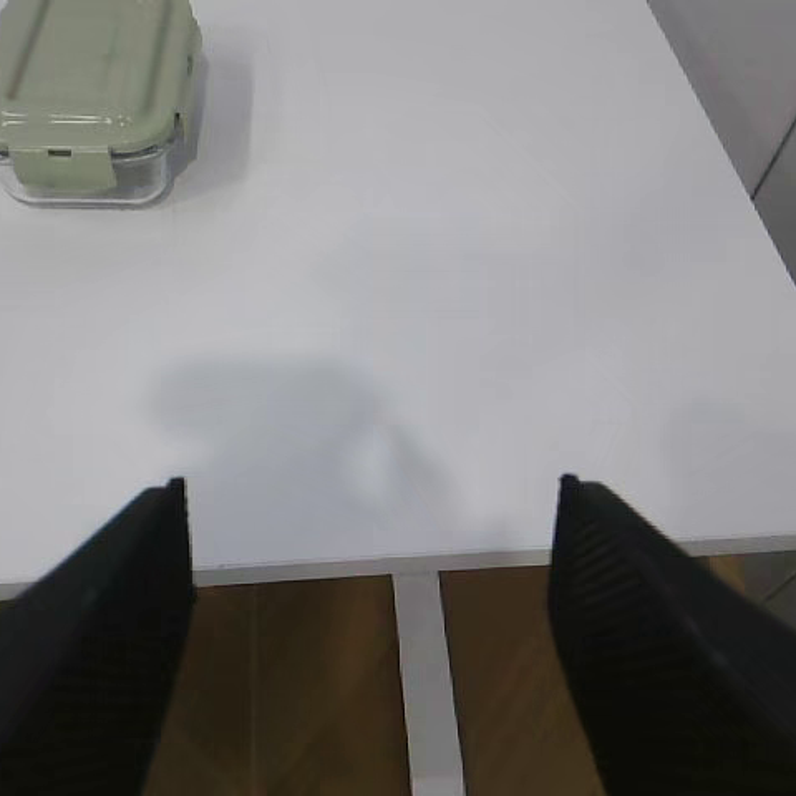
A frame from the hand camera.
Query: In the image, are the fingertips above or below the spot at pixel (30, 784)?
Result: Above.
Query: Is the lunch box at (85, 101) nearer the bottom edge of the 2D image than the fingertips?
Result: No.
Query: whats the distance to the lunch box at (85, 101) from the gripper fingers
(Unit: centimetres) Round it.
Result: 33 centimetres.
